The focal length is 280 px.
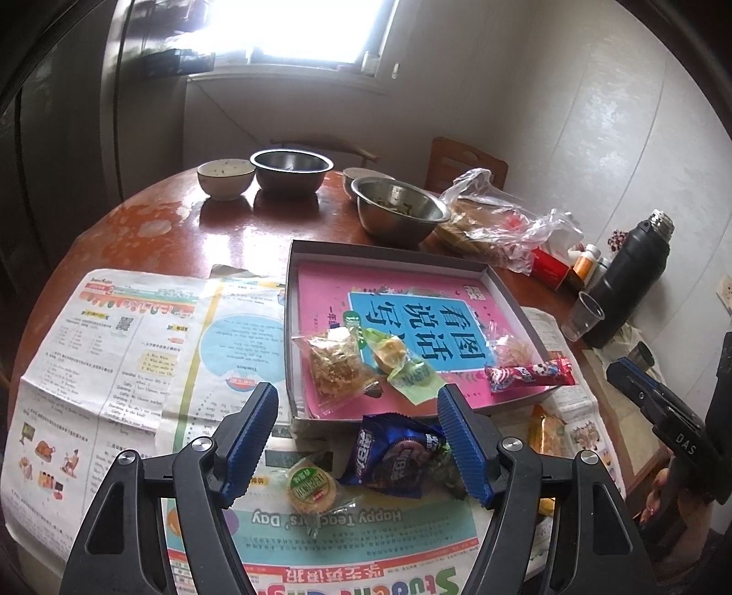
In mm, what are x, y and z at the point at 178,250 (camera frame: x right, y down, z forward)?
(-252, -88, 327)

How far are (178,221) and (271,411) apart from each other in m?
0.421

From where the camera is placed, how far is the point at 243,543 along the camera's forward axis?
135 millimetres

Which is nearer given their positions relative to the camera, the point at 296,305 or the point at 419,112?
the point at 296,305

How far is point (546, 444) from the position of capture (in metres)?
0.221

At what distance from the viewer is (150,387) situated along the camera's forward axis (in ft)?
0.638

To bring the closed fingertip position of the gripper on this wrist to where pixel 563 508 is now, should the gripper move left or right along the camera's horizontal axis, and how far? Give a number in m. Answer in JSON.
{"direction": "right", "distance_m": 0.060}

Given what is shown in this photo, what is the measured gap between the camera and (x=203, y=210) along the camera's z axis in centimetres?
41.1

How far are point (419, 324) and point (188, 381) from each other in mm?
248

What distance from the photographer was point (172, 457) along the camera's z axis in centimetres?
6.6

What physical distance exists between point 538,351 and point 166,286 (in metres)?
0.466

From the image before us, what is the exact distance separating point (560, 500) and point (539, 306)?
481 mm

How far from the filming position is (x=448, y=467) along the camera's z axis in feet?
0.587

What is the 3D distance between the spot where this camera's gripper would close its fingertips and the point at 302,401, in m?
0.104

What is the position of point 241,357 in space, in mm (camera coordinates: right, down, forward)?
(-110, 41, 243)

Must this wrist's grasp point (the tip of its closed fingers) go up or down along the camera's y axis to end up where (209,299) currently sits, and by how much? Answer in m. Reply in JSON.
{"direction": "up", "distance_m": 0.050}

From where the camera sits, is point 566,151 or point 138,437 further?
point 566,151

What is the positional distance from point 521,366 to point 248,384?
0.272m

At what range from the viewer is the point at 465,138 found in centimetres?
121.4

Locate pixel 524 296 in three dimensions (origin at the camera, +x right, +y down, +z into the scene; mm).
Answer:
(299, -30, 455)

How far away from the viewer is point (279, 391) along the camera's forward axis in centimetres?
23.2

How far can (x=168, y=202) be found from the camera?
1.354 ft

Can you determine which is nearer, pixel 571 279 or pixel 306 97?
pixel 571 279

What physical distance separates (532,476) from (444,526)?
6.90 inches

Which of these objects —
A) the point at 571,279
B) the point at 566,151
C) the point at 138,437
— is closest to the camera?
the point at 138,437

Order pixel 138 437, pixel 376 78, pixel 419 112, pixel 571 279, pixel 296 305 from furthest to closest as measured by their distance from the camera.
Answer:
pixel 419 112 → pixel 376 78 → pixel 571 279 → pixel 296 305 → pixel 138 437

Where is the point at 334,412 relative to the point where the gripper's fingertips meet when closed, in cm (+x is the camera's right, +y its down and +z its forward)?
(-2.1, 4.4, 8.7)
